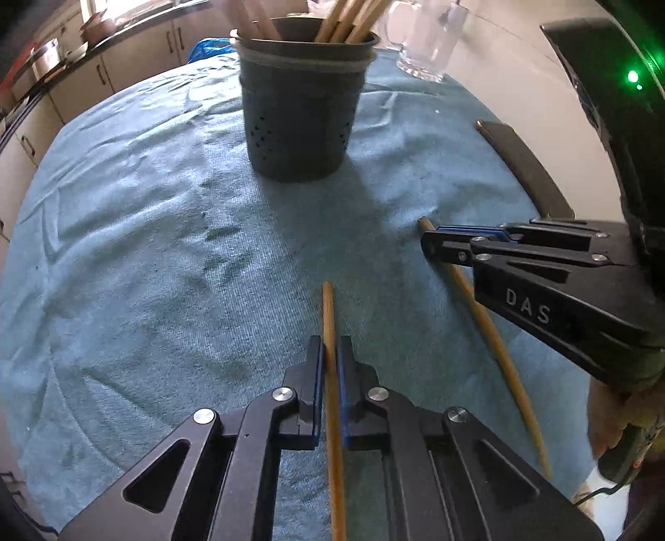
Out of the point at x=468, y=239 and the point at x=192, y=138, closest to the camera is the point at x=468, y=239.
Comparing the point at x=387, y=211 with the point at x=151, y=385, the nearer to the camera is the point at x=151, y=385.
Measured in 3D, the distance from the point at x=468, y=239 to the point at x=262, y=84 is 134 millimeters.
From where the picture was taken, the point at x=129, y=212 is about 146 millimeters away.
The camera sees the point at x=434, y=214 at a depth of 174 millimeters.
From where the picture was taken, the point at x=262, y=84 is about 99 millimeters away.
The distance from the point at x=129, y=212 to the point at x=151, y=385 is 128 millimeters.
